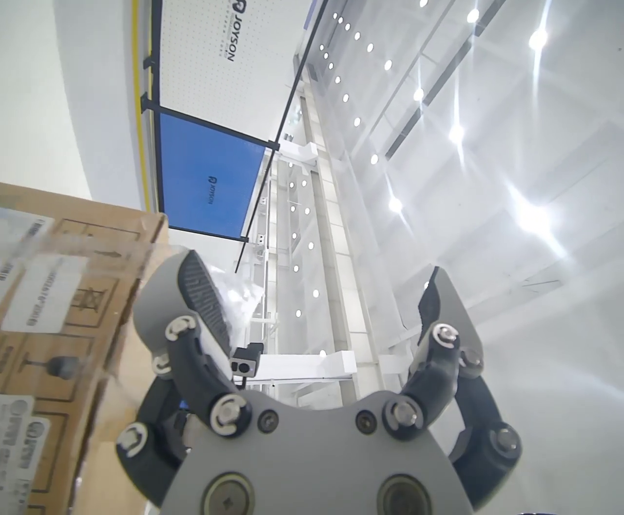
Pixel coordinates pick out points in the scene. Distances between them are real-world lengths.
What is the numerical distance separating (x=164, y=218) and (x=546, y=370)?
4.553 m

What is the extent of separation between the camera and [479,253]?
4.200 meters

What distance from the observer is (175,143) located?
83.76 inches

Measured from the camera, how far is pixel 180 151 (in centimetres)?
219.6

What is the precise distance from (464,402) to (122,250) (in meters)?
0.206

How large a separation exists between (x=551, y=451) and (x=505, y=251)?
2935mm

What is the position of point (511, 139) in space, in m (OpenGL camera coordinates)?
(3.342, 2.053, -3.812)

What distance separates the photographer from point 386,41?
6.165 metres

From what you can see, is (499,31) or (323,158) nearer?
(499,31)

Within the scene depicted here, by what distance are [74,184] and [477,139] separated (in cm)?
568.9

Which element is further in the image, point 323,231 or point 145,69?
point 323,231

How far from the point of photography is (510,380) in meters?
3.289

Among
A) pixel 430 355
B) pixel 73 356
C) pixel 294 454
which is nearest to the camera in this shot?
pixel 294 454

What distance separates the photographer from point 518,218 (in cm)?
370.3

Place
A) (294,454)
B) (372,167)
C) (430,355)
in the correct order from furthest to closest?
1. (372,167)
2. (430,355)
3. (294,454)

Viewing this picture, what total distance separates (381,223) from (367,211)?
627 millimetres

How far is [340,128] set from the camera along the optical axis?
7773mm

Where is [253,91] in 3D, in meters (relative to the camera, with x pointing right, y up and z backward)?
(-0.536, 1.380, -1.885)

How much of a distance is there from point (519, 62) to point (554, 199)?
251.8 cm

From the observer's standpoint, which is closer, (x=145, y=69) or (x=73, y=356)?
(x=73, y=356)

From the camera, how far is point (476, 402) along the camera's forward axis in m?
0.069

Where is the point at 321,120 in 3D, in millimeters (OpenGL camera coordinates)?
(109, 4807, -8031)

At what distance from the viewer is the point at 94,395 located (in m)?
0.109
